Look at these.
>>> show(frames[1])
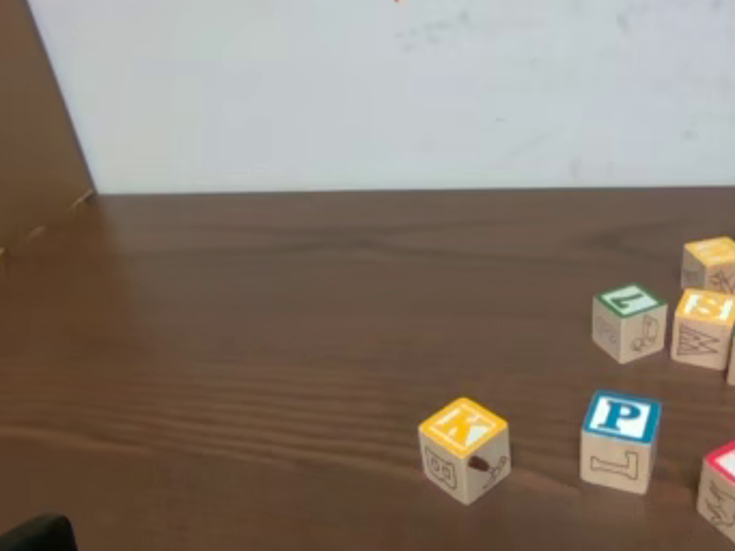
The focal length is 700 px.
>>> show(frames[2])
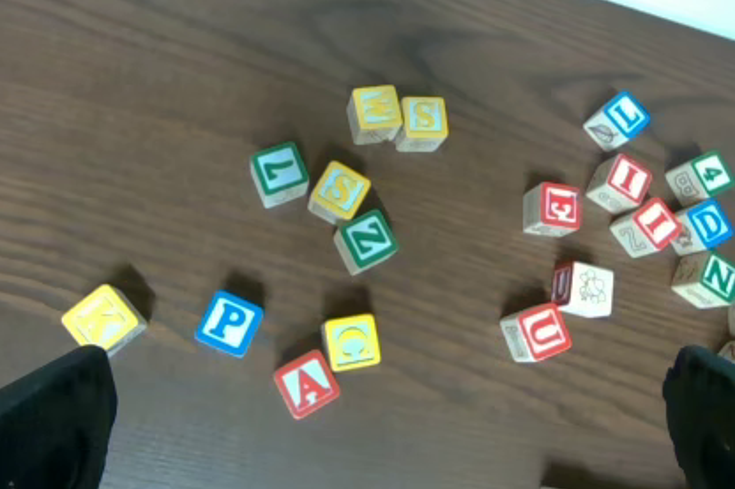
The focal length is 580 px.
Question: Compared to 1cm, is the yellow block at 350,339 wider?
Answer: yep

